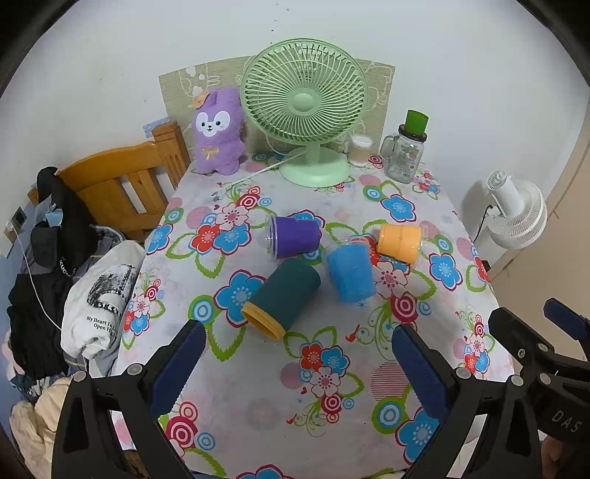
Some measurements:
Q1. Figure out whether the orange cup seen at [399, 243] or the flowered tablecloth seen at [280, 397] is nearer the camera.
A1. The flowered tablecloth.

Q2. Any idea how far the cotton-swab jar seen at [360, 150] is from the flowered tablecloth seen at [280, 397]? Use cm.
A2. 55.3 cm.

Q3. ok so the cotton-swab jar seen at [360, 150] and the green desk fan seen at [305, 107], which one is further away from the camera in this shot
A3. The cotton-swab jar.

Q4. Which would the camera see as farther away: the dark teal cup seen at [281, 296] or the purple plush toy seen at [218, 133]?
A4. The purple plush toy.

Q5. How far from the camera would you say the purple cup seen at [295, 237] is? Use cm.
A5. 34.5 cm.

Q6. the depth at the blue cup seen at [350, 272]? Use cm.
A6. 30.2 cm.

